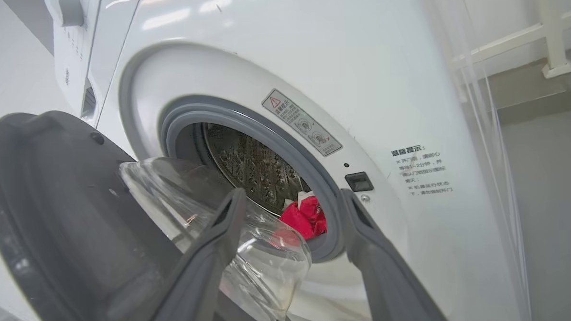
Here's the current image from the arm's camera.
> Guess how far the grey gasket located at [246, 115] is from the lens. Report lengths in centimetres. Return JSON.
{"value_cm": 25.0}
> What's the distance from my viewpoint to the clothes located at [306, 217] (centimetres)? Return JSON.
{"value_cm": 43.3}
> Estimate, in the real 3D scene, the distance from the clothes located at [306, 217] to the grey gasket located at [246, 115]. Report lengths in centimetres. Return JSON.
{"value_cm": 25.2}
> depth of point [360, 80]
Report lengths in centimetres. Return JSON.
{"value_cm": 15.1}
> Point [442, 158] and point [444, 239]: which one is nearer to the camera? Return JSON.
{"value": "point [442, 158]"}
